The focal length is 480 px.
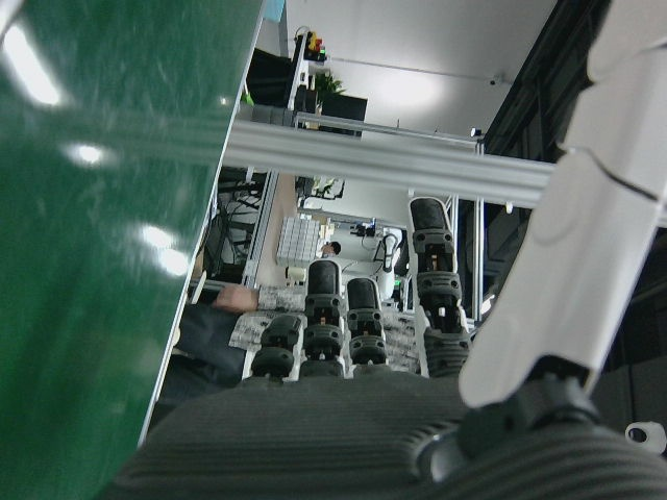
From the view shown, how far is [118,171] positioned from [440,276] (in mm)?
159

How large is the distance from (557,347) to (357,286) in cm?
17.8

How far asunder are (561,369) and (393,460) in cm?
2.8

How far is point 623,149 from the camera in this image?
0.218 feet

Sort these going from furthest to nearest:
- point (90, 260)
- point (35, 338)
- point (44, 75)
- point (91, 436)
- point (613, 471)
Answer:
point (91, 436) > point (90, 260) > point (35, 338) > point (44, 75) > point (613, 471)

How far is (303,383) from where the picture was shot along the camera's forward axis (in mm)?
99

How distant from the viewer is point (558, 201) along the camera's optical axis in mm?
71

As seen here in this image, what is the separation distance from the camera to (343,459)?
7.6 cm

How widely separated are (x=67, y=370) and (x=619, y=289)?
0.749ft

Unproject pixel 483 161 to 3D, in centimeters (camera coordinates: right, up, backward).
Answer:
(20.2, 12.5, -66.0)

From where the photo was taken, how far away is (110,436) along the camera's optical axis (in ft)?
0.947

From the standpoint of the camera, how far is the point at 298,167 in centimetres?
66.1

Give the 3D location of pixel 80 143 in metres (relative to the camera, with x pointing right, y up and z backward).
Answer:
(-0.101, 0.044, -0.191)

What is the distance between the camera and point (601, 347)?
66 mm

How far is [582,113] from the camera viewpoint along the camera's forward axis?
0.242ft

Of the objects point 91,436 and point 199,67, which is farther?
point 199,67

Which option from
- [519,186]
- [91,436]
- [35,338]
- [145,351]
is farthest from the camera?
[519,186]

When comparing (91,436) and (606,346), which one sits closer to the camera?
(606,346)

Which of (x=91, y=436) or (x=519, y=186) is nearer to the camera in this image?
(x=91, y=436)

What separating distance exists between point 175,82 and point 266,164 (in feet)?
1.241

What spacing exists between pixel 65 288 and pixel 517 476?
197 millimetres

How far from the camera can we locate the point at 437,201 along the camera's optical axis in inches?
8.23

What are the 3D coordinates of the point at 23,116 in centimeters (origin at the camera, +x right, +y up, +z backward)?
(-9.8, 4.3, -15.2)
